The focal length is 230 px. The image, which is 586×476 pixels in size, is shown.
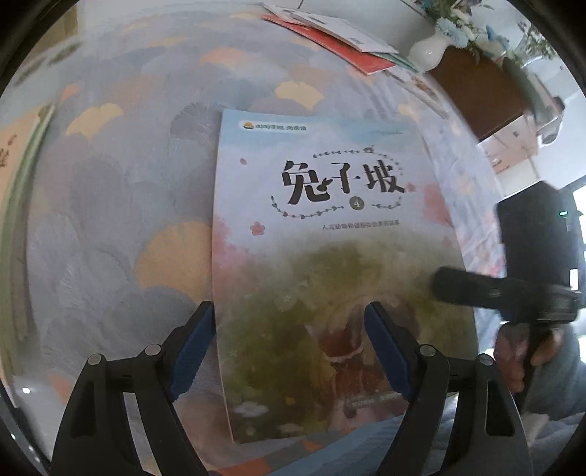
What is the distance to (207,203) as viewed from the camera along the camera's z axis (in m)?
0.12

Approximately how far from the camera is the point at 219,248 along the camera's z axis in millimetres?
119

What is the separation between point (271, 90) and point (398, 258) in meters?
0.17

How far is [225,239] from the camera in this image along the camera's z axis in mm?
121

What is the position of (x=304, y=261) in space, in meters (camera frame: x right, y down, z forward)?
(0.008, 0.010, 0.129)

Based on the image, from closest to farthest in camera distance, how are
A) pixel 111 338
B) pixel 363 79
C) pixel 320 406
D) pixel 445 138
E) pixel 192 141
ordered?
1. pixel 111 338
2. pixel 320 406
3. pixel 192 141
4. pixel 363 79
5. pixel 445 138

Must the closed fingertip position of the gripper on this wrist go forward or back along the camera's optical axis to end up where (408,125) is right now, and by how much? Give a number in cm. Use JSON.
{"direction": "forward", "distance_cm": 10.8}

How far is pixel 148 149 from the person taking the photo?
0.12 metres

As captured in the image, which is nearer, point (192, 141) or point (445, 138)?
point (192, 141)

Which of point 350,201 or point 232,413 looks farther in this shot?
point 350,201

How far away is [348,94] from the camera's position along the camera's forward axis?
0.21 m

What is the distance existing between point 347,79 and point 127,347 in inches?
13.09

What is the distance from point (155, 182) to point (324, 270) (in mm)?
115

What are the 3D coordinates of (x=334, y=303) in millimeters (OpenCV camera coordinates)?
(26, 35, 127)

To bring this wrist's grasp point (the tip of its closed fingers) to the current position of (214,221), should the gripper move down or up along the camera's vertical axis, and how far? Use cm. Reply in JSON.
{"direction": "up", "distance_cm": 4.8}

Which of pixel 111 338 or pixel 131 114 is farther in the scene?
pixel 131 114

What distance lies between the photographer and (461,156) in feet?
0.97

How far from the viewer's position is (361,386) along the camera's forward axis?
0.380 ft

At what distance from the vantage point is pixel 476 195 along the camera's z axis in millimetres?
282

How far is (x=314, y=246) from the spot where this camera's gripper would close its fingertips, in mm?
36

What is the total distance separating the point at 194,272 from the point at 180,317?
2.5cm

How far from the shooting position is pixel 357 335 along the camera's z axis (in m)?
0.12

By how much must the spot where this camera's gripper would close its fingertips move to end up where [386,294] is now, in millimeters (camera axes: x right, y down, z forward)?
(62, -3, 2)

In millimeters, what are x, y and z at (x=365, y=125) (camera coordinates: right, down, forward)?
(70, -111, 183)

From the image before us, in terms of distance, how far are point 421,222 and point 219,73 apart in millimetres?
214

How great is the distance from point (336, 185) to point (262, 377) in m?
0.13

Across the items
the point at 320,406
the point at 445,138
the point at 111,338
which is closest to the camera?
the point at 111,338
